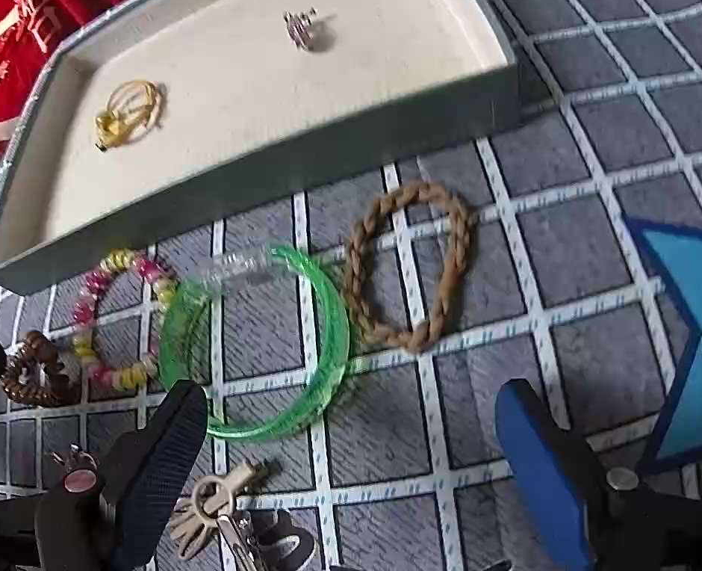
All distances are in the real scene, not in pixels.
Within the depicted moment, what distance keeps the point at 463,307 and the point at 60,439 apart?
194mm

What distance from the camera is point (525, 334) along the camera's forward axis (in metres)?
0.139

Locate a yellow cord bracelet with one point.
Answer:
(128,111)

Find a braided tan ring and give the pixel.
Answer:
(412, 266)

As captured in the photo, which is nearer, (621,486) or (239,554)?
(621,486)

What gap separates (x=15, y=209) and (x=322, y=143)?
0.223 metres

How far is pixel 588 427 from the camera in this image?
0.122m

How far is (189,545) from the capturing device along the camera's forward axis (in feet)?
0.478

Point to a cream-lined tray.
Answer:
(243, 199)

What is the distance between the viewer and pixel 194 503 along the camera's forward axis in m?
0.147

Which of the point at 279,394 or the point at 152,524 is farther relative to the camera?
the point at 279,394

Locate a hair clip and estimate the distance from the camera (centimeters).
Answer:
[250, 551], 13.0 centimeters

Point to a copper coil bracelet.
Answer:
(37,375)

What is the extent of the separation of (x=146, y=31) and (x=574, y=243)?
33.3cm

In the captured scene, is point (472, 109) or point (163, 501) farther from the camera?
point (472, 109)

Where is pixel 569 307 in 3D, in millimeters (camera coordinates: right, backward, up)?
(71, -138, -8)

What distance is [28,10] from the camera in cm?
58.4

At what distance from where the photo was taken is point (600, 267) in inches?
5.45

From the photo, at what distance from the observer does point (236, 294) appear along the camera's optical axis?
0.589 feet

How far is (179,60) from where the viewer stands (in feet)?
0.855

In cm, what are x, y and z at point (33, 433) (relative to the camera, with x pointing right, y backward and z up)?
(-16.6, -19.1, -7.9)

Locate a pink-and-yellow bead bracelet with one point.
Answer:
[123,315]

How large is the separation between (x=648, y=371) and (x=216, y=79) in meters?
0.251
